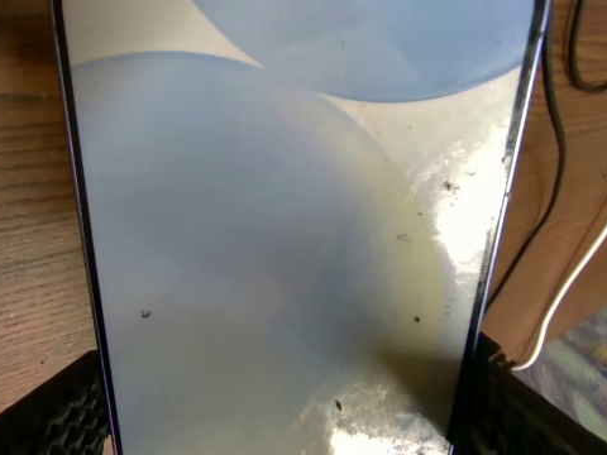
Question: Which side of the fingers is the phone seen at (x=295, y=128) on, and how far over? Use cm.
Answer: Right: 0.5 cm

